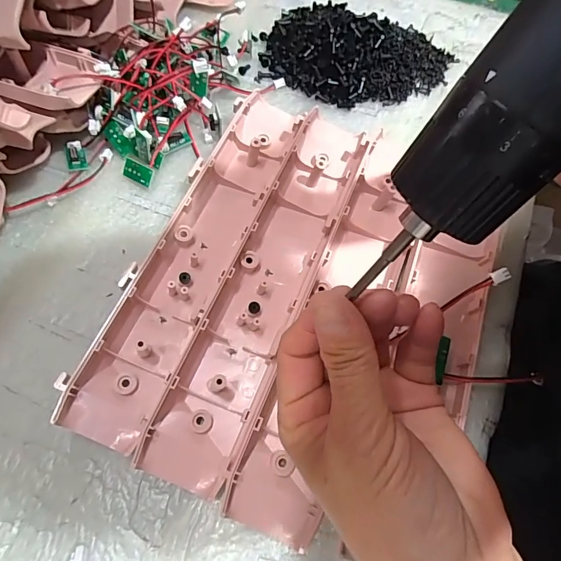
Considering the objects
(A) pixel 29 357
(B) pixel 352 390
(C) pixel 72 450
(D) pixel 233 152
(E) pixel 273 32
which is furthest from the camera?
(E) pixel 273 32

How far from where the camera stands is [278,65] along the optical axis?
370 millimetres

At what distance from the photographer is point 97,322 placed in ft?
0.887

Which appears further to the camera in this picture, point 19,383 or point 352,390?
point 19,383

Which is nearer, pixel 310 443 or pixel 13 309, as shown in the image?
pixel 310 443

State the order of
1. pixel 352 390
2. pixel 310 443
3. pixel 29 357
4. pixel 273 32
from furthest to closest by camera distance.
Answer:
pixel 273 32 → pixel 29 357 → pixel 310 443 → pixel 352 390

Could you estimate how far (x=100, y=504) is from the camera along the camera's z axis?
223mm

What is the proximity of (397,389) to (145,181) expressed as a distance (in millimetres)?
240

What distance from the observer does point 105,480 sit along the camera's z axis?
228 millimetres

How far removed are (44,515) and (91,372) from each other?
0.079m

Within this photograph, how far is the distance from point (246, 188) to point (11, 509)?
9.72 inches

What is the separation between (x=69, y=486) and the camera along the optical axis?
228 millimetres

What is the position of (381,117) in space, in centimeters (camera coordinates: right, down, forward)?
(8.6, -13.9, 34.6)

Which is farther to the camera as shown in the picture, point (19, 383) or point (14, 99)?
point (14, 99)

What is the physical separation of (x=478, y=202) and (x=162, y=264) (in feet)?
0.732

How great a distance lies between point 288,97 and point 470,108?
0.293m

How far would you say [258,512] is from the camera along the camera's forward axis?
21.0cm

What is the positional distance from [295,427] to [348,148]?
232 mm

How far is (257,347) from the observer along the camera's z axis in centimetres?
25.7

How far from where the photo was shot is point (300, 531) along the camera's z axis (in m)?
0.208

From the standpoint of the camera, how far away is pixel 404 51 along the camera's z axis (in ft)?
1.182

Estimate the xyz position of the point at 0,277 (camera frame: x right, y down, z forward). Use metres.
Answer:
(-0.199, -0.002, 0.288)

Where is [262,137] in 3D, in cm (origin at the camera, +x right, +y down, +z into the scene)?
(-1.5, -11.6, 32.7)
